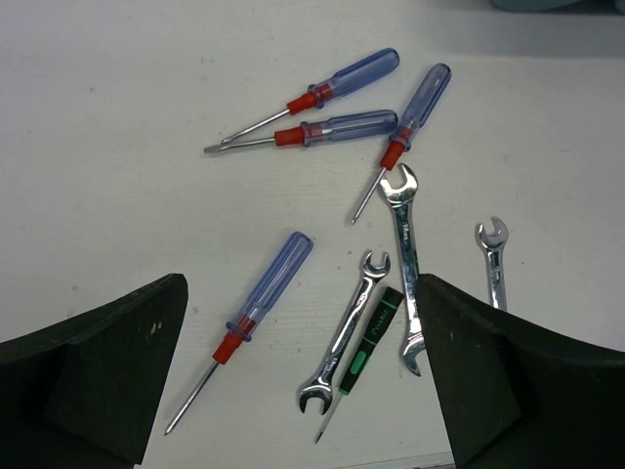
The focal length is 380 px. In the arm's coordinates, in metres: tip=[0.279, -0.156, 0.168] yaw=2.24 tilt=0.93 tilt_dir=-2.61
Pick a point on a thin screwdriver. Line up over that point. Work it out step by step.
Thin screwdriver: at (294, 253)
Spot straight below the gripper: (274, 266)
Error right in the picture ≈ 0.014 m
Error up in the picture ≈ 0.010 m
Picture right, in the arm's axes = (cos(yaw), sin(yaw)) = (cos(2.24), sin(2.24)) = (-0.620, 0.784)
Picture up, in the arm's axes = (-sin(yaw), cos(yaw)) = (-0.784, -0.620)
Move = error right × picture right + error up × picture up = 0.014 × (-0.620, 0.784) + 0.010 × (-0.784, -0.620) = (-0.017, 0.005) m
New position = tip + move = (0.279, -0.156) + (-0.017, 0.005) = (0.262, -0.151) m
Length of the move = √((-0.017)² + 0.005²) = 0.018 m
Lined up already (within 0.02 m)? 0.018 < 0.02, so yes
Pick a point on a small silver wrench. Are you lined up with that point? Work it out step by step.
Small silver wrench: at (319, 386)
Spot straight below the gripper: (274, 266)
Error right in the picture ≈ 0.037 m
Error up in the picture ≈ -0.102 m
Picture right, in the arm's axes = (cos(yaw), sin(yaw)) = (cos(2.24), sin(2.24)) = (-0.620, 0.784)
Picture up, in the arm's axes = (-sin(yaw), cos(yaw)) = (-0.784, -0.620)
Move = error right × picture right + error up × picture up = 0.037 × (-0.620, 0.784) + (-0.102) × (-0.784, -0.620) = (0.057, 0.092) m
New position = tip + move = (0.279, -0.156) + (0.057, 0.092) = (0.336, -0.064) m
Length of the move = √(0.057² + 0.092²) = 0.108 m
Lined up (within 0.02 m)? 0.108 ≥ 0.02, so no
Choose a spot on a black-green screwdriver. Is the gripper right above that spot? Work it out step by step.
Black-green screwdriver: at (389, 303)
Spot straight below the gripper: (274, 266)
Error right in the picture ≈ 0.093 m
Error up in the picture ≈ -0.032 m
Picture right, in the arm's axes = (cos(yaw), sin(yaw)) = (cos(2.24), sin(2.24)) = (-0.620, 0.784)
Picture up, in the arm's axes = (-sin(yaw), cos(yaw)) = (-0.784, -0.620)
Move = error right × picture right + error up × picture up = 0.093 × (-0.620, 0.784) + (-0.032) × (-0.784, -0.620) = (-0.033, 0.093) m
New position = tip + move = (0.279, -0.156) + (-0.033, 0.093) = (0.246, -0.063) m
Length of the move = √((-0.033)² + 0.093²) = 0.099 m
Lined up (within 0.02 m)? 0.099 ≥ 0.02, so no
